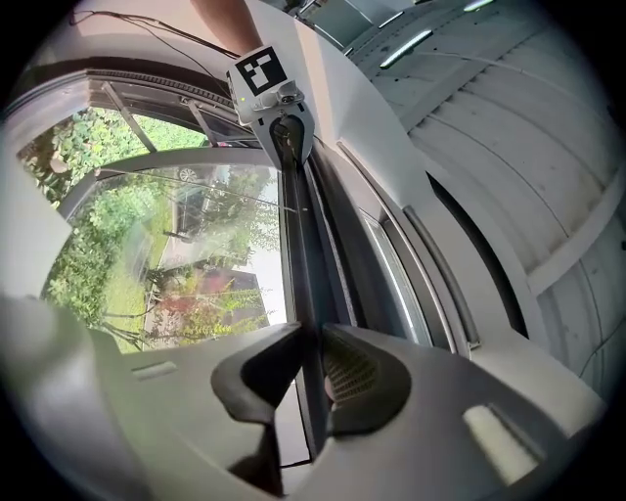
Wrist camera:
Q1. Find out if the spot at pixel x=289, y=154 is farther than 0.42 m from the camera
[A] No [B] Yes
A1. A

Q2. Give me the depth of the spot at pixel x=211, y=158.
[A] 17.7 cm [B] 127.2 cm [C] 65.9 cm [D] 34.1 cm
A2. D

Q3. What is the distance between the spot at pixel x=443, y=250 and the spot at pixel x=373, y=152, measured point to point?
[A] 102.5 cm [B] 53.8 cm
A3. B

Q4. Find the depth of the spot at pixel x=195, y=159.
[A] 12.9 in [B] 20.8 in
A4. A

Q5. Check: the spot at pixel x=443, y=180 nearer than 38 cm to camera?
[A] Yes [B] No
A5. B

